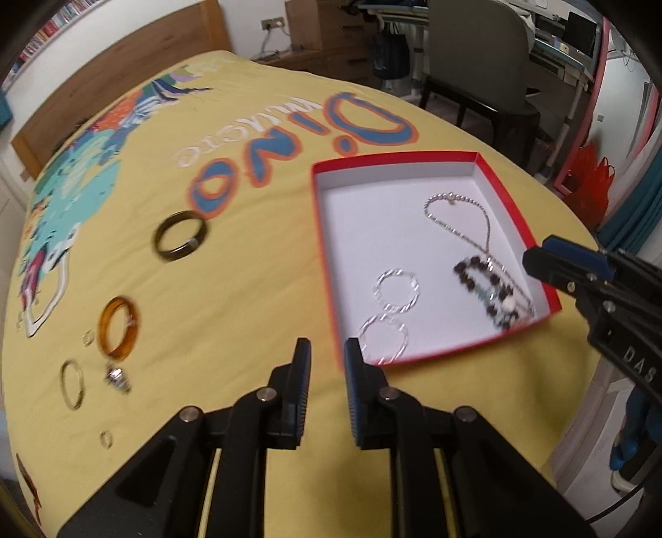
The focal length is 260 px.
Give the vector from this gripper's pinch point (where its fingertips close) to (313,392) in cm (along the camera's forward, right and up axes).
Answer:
(5.3, -1.1, -5.3)

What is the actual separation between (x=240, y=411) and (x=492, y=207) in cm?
30.5

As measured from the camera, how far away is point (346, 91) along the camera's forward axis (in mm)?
440

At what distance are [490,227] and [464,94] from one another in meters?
0.805

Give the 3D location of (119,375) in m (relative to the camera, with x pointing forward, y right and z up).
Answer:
(0.194, -0.228, -0.106)

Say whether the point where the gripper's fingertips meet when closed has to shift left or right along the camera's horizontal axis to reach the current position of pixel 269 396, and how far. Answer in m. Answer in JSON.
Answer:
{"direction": "left", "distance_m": 0.019}

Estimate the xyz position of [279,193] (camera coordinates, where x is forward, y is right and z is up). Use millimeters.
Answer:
(286, -58, 102)

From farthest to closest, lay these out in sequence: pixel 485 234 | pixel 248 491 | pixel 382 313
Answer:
pixel 485 234 > pixel 382 313 > pixel 248 491

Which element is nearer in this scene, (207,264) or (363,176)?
(207,264)

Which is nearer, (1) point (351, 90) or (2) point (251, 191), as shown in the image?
(2) point (251, 191)

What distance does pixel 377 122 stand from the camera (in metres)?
0.347

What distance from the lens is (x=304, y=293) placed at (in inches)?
8.82

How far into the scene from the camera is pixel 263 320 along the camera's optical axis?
21.4 cm

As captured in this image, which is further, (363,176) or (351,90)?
(351,90)

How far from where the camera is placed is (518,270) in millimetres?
211

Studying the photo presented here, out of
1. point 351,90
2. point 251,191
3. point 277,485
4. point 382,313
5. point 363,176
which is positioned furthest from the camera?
point 351,90

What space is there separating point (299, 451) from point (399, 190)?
0.276 meters

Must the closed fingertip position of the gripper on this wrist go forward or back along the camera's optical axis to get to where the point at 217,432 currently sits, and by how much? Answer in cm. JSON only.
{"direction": "back", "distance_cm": 6.5}

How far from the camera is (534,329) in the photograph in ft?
0.586

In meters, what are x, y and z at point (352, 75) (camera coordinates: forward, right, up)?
(1.301, 0.168, 1.375)

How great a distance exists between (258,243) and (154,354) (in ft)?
0.519

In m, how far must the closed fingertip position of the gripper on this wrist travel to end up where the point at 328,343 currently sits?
0.074

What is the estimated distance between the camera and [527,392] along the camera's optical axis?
153 millimetres

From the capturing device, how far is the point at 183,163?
351 millimetres

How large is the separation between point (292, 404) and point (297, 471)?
5.05 inches

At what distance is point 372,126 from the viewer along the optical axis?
0.340m

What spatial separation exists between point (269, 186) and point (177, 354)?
0.217 m
